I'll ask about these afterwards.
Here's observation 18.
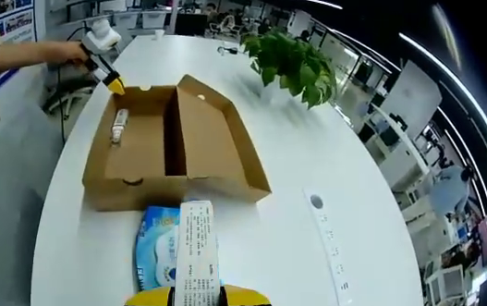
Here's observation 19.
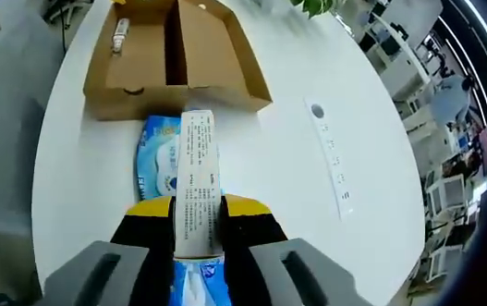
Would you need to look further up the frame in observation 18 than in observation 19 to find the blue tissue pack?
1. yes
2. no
2. no
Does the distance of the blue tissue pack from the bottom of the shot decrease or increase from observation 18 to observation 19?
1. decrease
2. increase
2. increase
